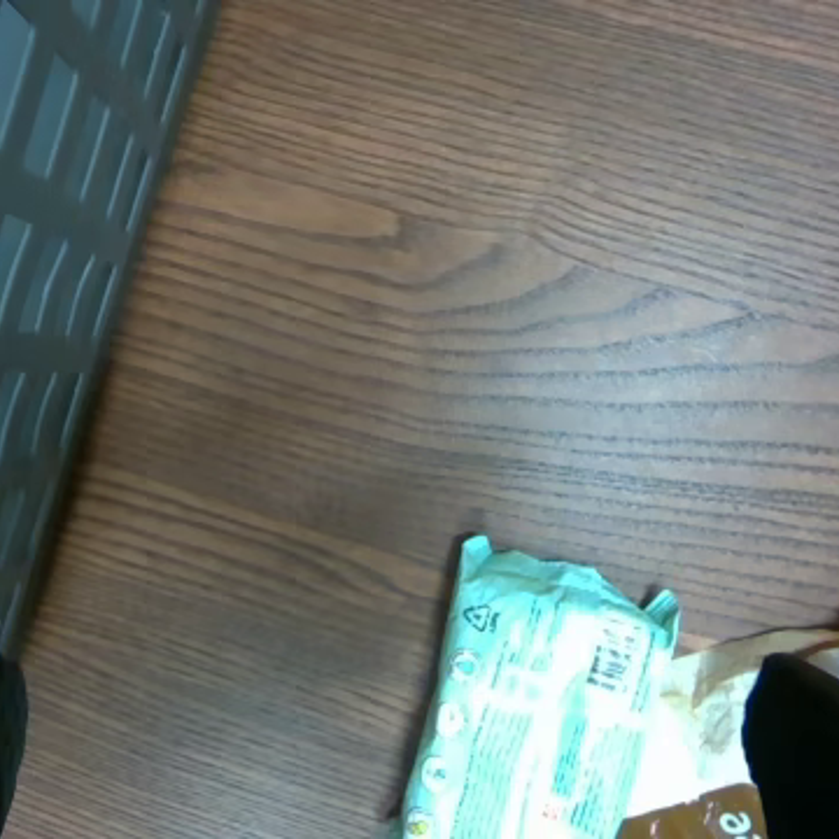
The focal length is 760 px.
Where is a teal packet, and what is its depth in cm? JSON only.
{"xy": [553, 663], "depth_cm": 25.7}
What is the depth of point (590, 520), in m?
0.28
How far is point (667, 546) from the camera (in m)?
0.28
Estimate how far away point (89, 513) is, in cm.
29.2
